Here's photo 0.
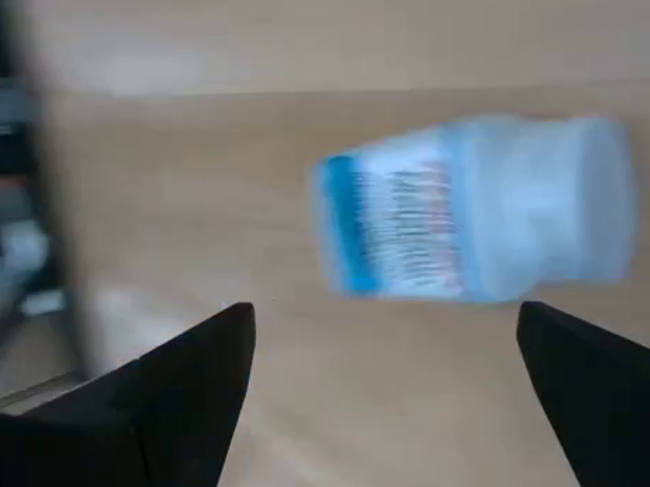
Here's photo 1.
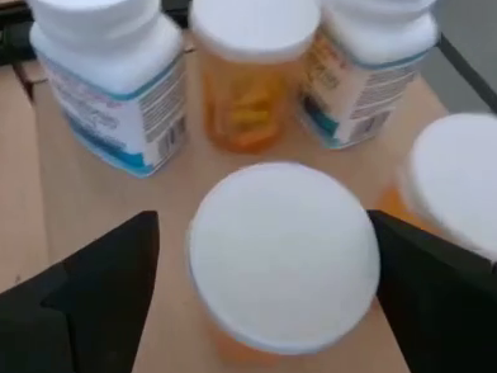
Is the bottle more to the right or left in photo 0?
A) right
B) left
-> A) right
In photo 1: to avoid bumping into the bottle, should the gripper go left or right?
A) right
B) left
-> A) right
